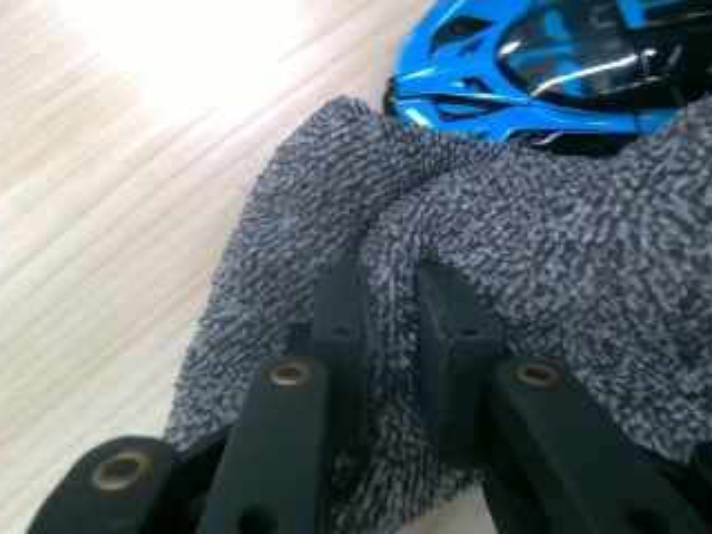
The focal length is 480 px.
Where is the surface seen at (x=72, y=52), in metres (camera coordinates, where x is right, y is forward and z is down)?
(-0.113, 0.188, -0.086)

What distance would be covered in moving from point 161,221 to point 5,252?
53 millimetres

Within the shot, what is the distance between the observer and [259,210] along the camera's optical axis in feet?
0.312

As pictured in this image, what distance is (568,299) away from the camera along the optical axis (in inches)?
3.12

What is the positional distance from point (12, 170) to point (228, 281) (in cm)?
13.0

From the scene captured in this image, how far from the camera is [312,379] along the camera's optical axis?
64 mm

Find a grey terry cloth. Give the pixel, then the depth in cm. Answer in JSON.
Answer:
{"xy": [559, 234], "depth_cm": 8.1}

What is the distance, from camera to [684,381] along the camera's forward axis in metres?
0.076

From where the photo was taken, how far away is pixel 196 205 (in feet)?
0.509

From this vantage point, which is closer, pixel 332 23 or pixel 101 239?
pixel 101 239

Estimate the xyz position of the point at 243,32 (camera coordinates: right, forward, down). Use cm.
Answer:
(-4.3, 18.4, -9.0)

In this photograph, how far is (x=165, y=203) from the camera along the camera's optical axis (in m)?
0.156

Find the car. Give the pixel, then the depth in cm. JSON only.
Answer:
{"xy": [546, 61], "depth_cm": 13.5}

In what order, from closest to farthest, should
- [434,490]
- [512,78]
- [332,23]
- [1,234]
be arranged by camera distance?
[434,490] < [512,78] < [1,234] < [332,23]

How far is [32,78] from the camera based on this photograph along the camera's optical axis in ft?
0.604

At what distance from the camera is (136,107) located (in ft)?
0.570

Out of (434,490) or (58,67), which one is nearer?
(434,490)

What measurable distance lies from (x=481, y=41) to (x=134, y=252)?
0.124m

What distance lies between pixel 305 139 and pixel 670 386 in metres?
0.077
